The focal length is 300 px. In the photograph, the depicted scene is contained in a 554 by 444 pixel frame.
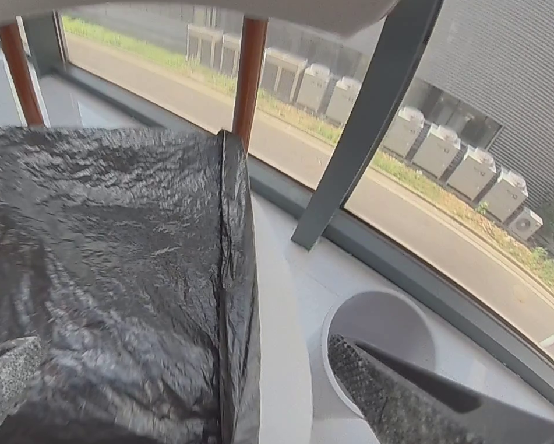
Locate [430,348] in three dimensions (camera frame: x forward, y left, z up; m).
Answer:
(0.519, -0.277, -0.218)

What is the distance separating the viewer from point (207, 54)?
31.39 inches

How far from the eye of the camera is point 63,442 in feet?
0.481

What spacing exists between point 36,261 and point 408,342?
0.612m

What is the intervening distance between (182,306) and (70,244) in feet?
0.398

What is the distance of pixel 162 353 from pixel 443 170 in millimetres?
720

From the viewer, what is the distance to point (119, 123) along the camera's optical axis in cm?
99.5

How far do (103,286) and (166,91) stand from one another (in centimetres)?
92.4

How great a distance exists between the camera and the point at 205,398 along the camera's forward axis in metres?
0.201

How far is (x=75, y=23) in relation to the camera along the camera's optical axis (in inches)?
36.39

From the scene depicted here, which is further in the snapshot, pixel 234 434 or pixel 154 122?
pixel 154 122

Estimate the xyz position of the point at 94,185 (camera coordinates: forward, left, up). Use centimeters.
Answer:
(28.0, 19.2, 3.8)

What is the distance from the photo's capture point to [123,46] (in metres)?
0.905

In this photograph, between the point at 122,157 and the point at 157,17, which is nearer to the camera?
the point at 122,157

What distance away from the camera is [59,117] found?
0.933 m

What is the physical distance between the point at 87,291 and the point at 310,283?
25.29 inches

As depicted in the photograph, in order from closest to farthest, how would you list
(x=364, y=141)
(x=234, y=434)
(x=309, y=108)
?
(x=234, y=434) → (x=364, y=141) → (x=309, y=108)

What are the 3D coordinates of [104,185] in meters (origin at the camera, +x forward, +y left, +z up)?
(0.283, 0.180, 0.037)

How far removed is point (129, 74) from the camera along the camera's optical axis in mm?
987

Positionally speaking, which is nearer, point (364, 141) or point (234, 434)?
point (234, 434)

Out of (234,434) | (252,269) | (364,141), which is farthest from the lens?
(364,141)

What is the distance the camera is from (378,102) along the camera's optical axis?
52.8cm

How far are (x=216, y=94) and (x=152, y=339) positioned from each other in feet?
2.695
